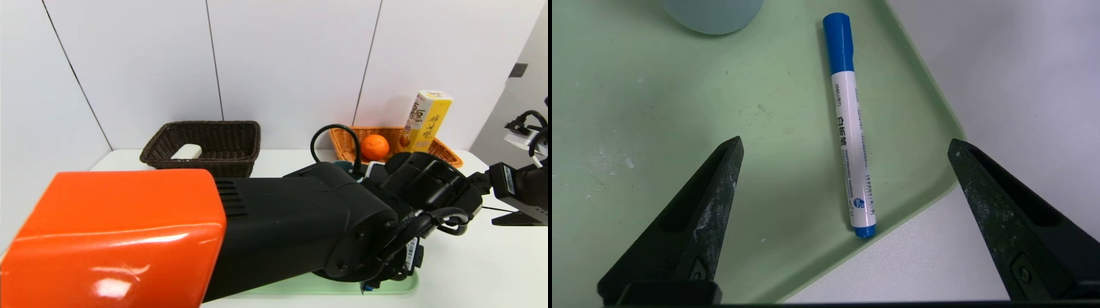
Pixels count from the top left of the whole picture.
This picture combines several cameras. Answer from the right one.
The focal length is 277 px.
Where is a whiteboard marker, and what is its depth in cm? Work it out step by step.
Location: (849, 128)
Opposite edges: (837, 127), (862, 124)
Size in pixels = sqrt((862 - 837)**2 + (127 - 124)**2) = 25 px
True size ~ 1.5 cm
Depth = focal length * true size / size in pixels = 277 * 1.5 / 25 = 16.6 cm
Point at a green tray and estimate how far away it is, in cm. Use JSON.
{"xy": [659, 107], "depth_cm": 17.7}
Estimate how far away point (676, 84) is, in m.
0.18
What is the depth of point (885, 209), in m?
0.19
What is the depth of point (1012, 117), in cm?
20.1
